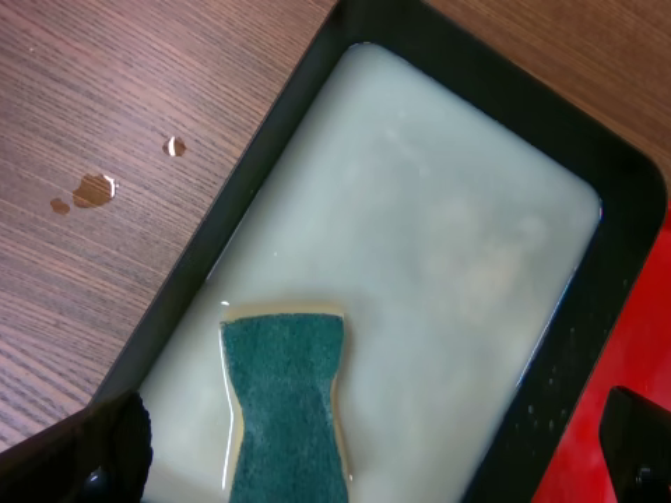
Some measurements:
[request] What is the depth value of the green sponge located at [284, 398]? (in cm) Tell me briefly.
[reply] Roughly 19.9 centimeters.
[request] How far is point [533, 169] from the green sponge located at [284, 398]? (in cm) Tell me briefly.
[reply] I get 17.7 centimeters.
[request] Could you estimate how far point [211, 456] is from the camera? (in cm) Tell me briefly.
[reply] 22.2 centimeters, roughly.
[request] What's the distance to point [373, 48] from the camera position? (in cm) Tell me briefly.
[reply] Looks like 23.8 centimeters.
